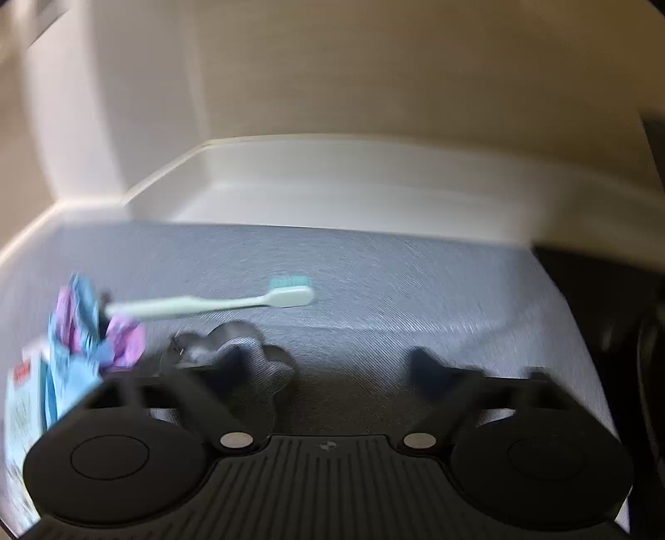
Camera distance of the spot at (156,115)?
(A) 42.6 cm (B) 9.0 cm (C) 25.4 cm (D) 15.1 cm
Answer:
(C) 25.4 cm
Please estimate how far the spot at (335,138) lies from the spot at (457,170).
(A) 3.9 cm (B) 13.2 cm (C) 5.9 cm (D) 8.8 cm
Answer:
(B) 13.2 cm
Are the camera and the spot at (457,170) separated by more than 20 cm?
(A) No (B) Yes
Answer:
(B) Yes
Need to know how much deeper the spot at (414,177) is than the spot at (395,469).
(A) 25.5 cm (B) 54.9 cm
Answer:
(A) 25.5 cm
